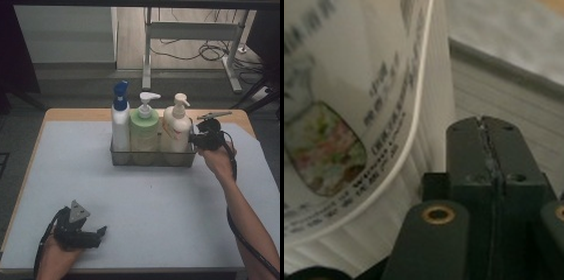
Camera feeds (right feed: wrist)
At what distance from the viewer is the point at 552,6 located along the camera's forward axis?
0.176m

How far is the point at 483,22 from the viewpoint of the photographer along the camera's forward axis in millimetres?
210

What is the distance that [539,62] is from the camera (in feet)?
0.685

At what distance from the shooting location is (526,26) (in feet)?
0.637

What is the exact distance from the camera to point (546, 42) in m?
0.195

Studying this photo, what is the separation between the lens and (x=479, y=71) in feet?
0.732

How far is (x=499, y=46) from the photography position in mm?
217

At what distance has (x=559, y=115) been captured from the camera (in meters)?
0.204
